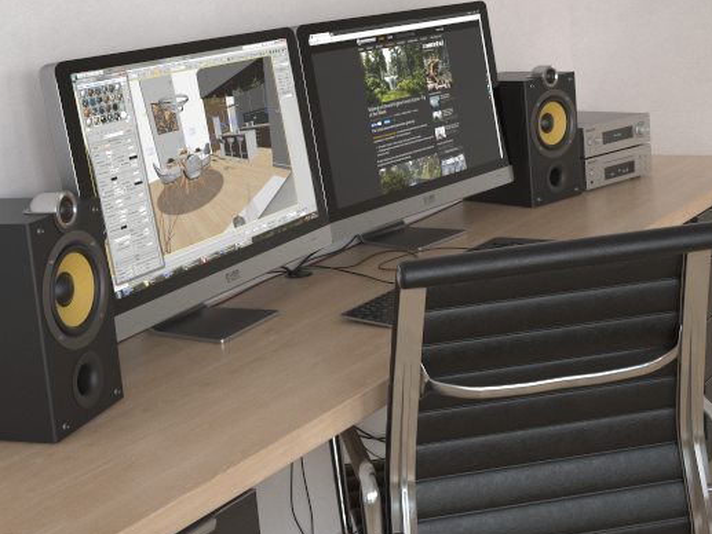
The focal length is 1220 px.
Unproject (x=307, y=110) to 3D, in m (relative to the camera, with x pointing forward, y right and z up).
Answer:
(2.52, -0.10, 0.32)

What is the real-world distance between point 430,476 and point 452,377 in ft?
0.55

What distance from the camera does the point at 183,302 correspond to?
2.14 metres

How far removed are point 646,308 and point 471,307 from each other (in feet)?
0.87

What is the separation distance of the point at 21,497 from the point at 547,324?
0.76m

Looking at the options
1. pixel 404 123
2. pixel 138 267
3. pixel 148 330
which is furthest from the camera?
pixel 404 123

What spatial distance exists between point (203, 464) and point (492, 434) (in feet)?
1.49

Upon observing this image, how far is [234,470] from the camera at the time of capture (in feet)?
5.39

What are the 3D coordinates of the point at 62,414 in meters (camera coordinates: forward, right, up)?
(1.78, -0.43, -0.21)

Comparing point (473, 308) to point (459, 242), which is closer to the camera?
point (473, 308)

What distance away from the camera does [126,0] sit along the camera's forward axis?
87.5 inches

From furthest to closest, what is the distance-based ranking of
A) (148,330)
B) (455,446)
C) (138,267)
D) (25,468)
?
(148,330) → (138,267) → (455,446) → (25,468)

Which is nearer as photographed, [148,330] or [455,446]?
[455,446]

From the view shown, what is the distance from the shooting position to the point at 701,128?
3.65m

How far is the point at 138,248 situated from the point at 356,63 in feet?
2.68

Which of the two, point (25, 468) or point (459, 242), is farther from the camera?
point (459, 242)

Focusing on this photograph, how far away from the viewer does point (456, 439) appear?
1844 mm

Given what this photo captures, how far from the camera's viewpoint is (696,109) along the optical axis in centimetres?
365

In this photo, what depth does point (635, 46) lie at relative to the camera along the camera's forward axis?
370 cm

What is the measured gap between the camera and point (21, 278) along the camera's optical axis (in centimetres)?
172

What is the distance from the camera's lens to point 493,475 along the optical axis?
1872 millimetres

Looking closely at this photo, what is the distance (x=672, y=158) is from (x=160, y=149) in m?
2.02

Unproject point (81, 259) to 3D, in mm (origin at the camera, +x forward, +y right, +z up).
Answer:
(1833, -413, 11)
